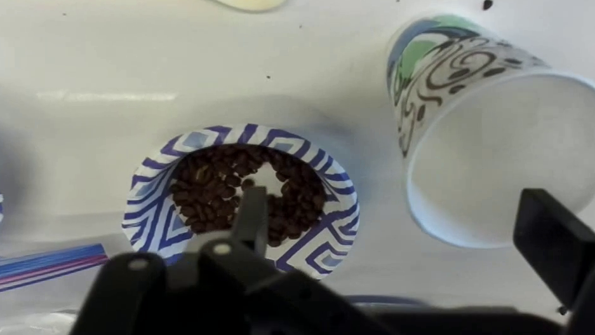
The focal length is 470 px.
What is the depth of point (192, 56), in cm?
27.2
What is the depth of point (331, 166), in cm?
27.8
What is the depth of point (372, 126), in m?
0.30
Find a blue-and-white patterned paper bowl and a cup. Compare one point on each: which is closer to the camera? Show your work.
Blue-and-white patterned paper bowl: at (156, 231), depth ≈ 31.3 cm
Cup: at (512, 127), depth ≈ 18.2 cm
Compare the depths: 18.2 < 31.3
Answer: cup
